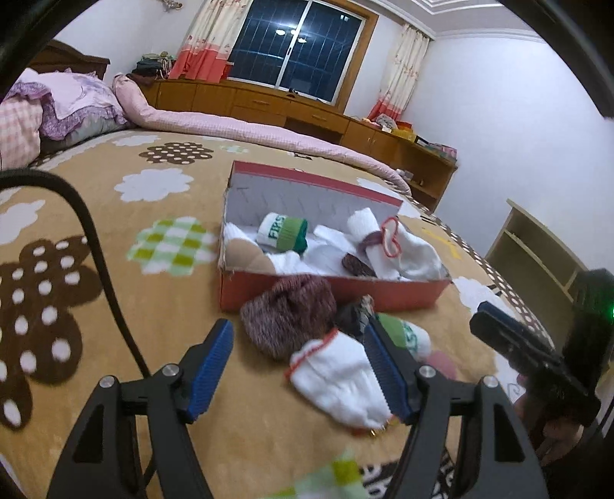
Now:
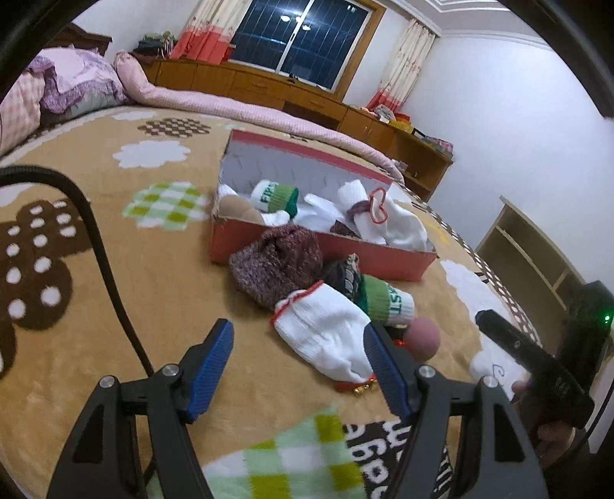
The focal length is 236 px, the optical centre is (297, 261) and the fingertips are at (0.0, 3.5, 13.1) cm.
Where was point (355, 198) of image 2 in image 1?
[366, 229]
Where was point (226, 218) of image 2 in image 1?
[234, 270]
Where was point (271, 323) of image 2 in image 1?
[287, 377]
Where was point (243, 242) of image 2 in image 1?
[254, 292]
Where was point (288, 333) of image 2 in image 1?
[303, 386]
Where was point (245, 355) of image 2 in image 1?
[261, 408]
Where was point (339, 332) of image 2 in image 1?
[355, 381]
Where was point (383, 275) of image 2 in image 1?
[397, 307]
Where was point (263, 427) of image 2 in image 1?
[282, 475]
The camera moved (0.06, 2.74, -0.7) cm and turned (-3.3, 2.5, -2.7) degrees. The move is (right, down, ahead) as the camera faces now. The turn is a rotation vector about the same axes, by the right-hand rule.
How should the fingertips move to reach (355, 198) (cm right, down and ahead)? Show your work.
In image 1: (366, 229)
Lens distortion: too large to triangulate
Depth ≈ 28.1 cm
Right of the camera ≈ 7.3 cm
Down from the camera ≈ -8.0 cm
From the fingertips = (right, down, depth) - fingertips = (7.3, -8.0, 28.1) - (0.0, 3.5, 13.1) = (7.3, -11.5, 15.0) cm
Is that point where the fingertips would close? no
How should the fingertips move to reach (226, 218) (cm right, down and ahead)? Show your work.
In image 1: (234, 270)
Lens distortion: small
Corrected for the turn = (234, 270) rotated by (3.3, -2.5, 2.7) degrees = (223, 253)
Disparity in y = 253 - 218 = 35 px
Pixels from centre = 253 - 261 = -8 px
Depth = (focal length × move down - pixels from centre × move ahead) / disparity = (236 × 2.74 - (-8) × (-0.7)) / 35 = (646.64 - 5.6) / 35 = 641.04 / 35 = 18.3 cm
Right of the camera ≈ -5.7 cm
Down from the camera ≈ -3.5 cm
From the fingertips = (right, down, depth) - fingertips = (-5.7, -3.5, 18.3) - (0.0, 3.5, 13.1) = (-5.7, -7.0, 5.2) cm
Is that point where the fingertips would close? no
